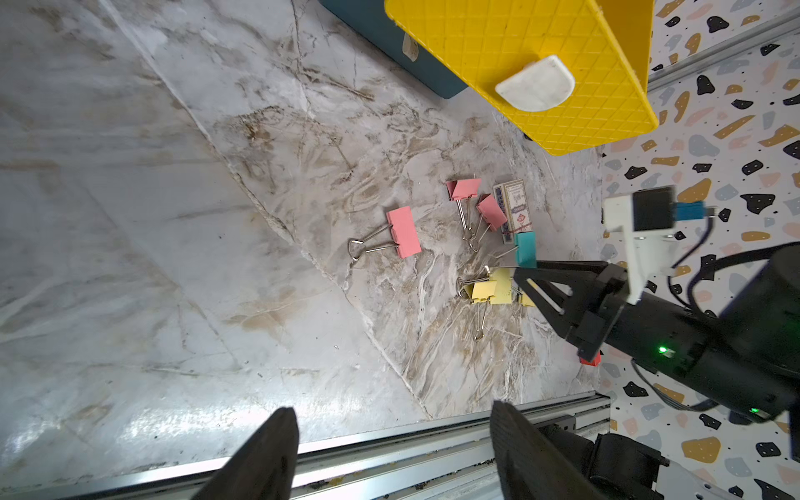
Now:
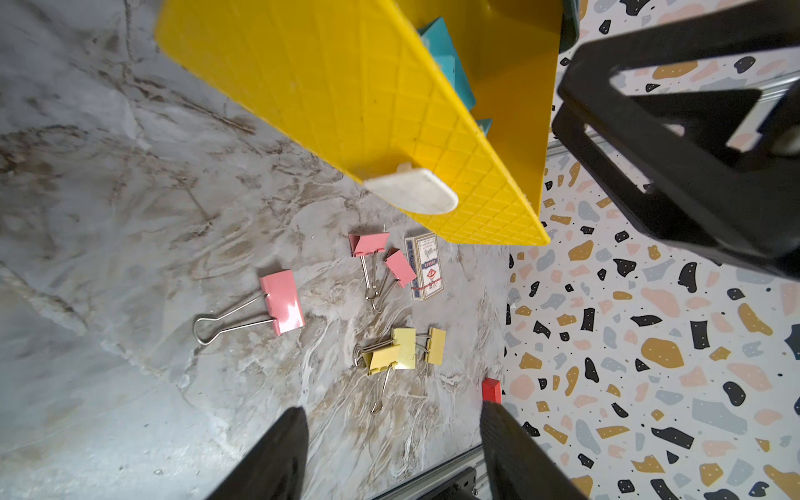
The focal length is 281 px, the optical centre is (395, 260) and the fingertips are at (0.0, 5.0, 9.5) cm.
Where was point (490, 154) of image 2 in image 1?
[606, 31]
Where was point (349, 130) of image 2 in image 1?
[493, 41]
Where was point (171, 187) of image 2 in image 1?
[328, 145]
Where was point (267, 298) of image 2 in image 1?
[393, 228]
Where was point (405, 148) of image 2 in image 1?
[533, 46]
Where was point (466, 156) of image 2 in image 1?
[584, 39]
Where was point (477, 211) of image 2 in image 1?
[586, 102]
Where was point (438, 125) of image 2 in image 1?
[566, 14]
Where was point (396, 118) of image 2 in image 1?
[532, 17]
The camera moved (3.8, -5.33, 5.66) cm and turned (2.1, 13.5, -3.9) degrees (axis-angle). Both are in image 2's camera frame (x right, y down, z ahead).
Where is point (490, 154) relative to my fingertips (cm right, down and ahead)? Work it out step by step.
Same point in image 1: (606, 31)
Lens distortion: small, but non-square pixels can throw off triangulation
Depth by eye ~ 9.9 cm
Right of the camera ~ 3.4 cm
Down from the camera ~ -3.5 cm
From the fingertips = (right, down, depth) - fingertips = (3.4, -3.5, 9.9) - (0.0, 5.0, 9.5) = (3.4, -8.5, 0.4) cm
Is that point where the fingertips would close? no
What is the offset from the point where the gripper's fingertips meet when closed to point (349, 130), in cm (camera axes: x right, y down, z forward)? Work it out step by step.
Same point in image 1: (493, 41)
Lens distortion: small
Corrected for the turn = (493, 41) rotated by (-2.1, -13.5, 3.9) degrees = (435, 73)
Shift in x = 435 - 349 = 86 px
Pixels from centre = 435 - 395 = 40 px
Depth = (focal length * move right - pixels from centre * move ahead) / shift = (281 * 3.8 - 40 * 5.66) / 86 = (1067.8 - 226.4) / 86 = 841.4 / 86 = 9.8 cm
Right of the camera ~ -1.6 cm
Down from the camera ~ -4.3 cm
From the fingertips = (right, down, depth) - fingertips = (-1.6, -4.3, 9.8) - (0.0, 5.0, 9.5) = (-1.6, -9.3, 0.3) cm
Is that point where the fingertips would close? no
